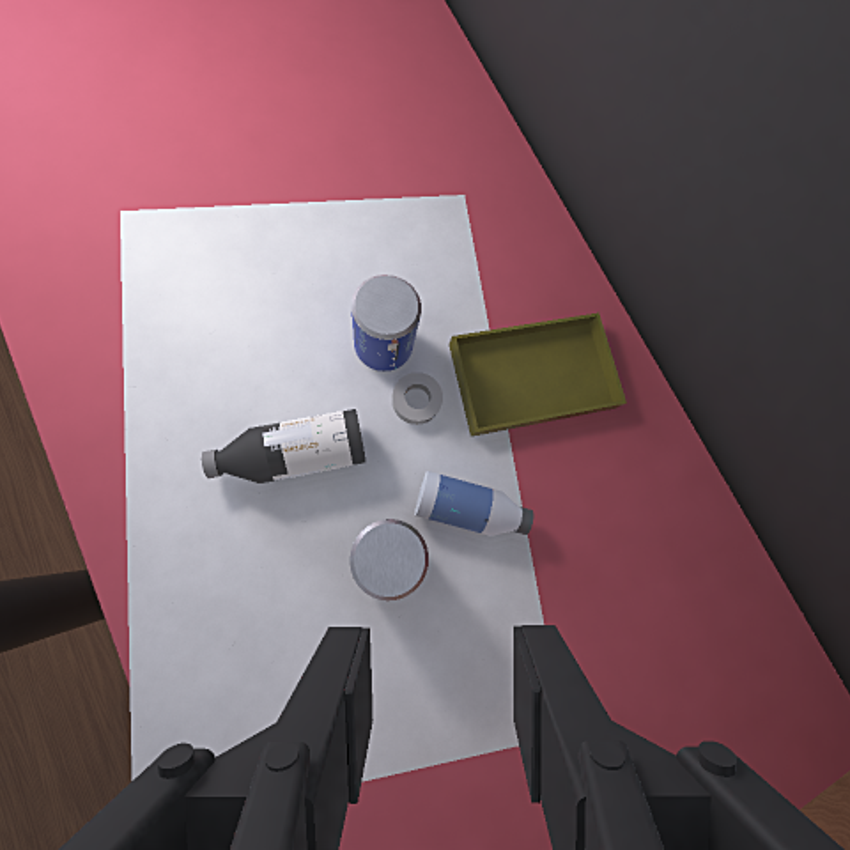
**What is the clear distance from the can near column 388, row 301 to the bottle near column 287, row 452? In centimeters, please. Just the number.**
6.2

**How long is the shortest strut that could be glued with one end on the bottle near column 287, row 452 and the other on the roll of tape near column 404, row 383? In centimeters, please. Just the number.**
4.6

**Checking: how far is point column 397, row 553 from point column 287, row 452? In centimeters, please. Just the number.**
16.0

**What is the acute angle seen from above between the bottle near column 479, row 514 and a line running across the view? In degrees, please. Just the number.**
15

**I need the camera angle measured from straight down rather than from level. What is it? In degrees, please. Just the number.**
14

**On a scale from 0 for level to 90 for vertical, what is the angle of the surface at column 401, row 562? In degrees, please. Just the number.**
0

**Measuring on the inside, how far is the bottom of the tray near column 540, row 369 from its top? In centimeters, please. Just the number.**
2.3

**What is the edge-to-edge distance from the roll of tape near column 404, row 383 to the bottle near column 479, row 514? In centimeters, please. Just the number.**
6.1

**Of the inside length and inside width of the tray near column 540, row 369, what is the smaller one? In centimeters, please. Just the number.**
11.5

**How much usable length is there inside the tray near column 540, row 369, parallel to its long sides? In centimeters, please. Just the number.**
19.1

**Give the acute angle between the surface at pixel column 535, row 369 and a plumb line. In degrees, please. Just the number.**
90

